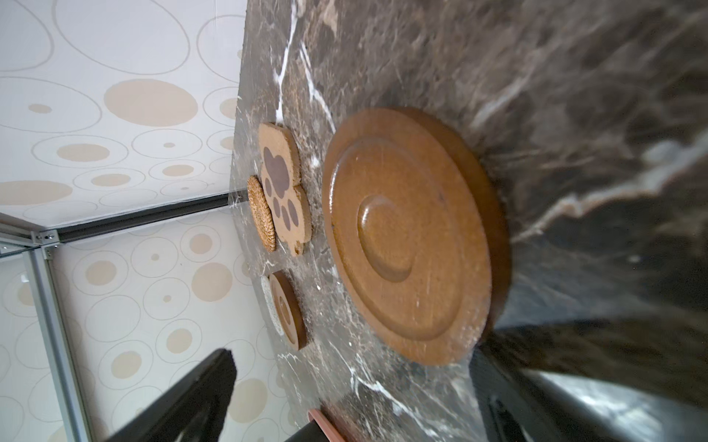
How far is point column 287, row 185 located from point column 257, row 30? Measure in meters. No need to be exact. 0.12
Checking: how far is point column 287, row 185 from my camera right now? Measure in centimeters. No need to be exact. 22
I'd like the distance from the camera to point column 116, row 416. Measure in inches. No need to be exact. 23
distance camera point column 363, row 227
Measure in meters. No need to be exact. 0.12
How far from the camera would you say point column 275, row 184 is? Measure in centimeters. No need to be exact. 25
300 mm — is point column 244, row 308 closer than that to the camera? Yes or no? No
